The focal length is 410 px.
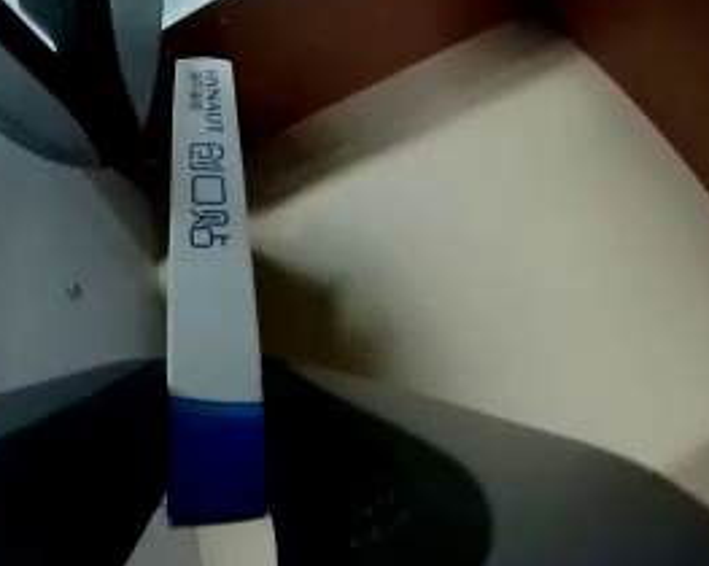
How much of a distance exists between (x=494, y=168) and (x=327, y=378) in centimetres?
14.5

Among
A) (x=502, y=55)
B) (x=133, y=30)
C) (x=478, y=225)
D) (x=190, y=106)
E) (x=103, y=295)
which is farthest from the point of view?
(x=502, y=55)

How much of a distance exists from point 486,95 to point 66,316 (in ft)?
0.770

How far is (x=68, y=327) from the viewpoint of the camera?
0.140 m

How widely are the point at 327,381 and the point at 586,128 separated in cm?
18.2

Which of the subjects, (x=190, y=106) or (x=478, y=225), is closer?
(x=190, y=106)

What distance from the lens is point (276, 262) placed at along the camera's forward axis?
215 millimetres

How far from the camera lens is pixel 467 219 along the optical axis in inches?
7.82

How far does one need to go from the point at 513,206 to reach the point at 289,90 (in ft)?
0.431

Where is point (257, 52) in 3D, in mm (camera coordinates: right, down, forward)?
(-44, -114, 177)

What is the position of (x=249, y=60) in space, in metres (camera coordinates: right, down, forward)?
(-0.049, -0.112, 0.180)

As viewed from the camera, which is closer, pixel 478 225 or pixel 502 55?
pixel 478 225

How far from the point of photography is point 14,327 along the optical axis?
0.368ft

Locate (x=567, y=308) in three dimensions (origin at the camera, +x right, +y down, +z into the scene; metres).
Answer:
(0.090, 0.013, 0.179)

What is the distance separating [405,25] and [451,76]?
4.1 cm

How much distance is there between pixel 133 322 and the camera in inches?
7.33

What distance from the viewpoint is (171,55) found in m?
0.156

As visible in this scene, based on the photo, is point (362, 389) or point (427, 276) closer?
point (362, 389)

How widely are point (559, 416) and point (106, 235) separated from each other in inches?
8.69

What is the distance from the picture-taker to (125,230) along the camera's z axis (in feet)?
0.660

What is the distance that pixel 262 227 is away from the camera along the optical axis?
0.222 m

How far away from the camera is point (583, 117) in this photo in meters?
0.197

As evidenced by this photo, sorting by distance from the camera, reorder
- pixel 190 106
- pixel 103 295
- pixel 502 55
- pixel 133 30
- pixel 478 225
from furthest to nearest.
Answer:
pixel 502 55
pixel 478 225
pixel 103 295
pixel 190 106
pixel 133 30
